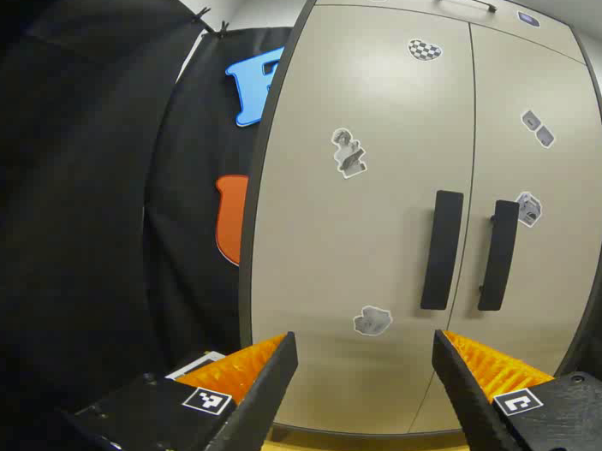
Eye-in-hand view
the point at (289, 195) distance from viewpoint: 31 cm
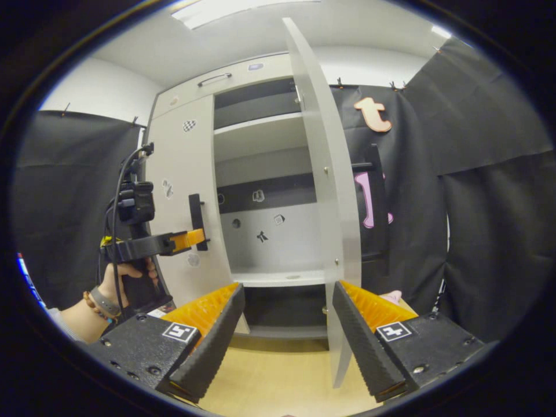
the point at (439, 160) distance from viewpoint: 69 cm
